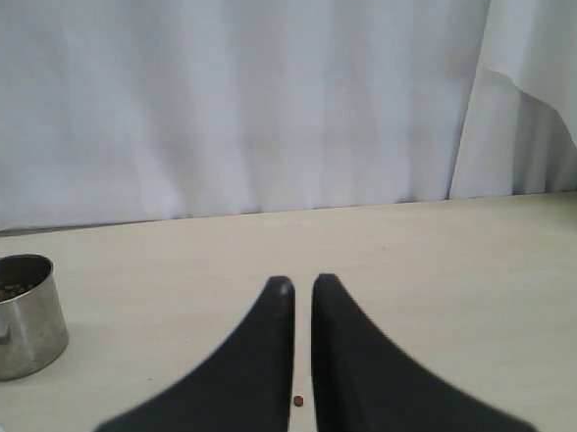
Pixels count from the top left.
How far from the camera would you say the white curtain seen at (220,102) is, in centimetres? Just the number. 62.8
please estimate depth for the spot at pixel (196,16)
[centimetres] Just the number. 57.8
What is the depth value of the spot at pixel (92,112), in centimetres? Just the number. 61.9
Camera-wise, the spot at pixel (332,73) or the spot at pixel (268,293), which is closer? spot at pixel (268,293)
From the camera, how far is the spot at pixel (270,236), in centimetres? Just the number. 63.9
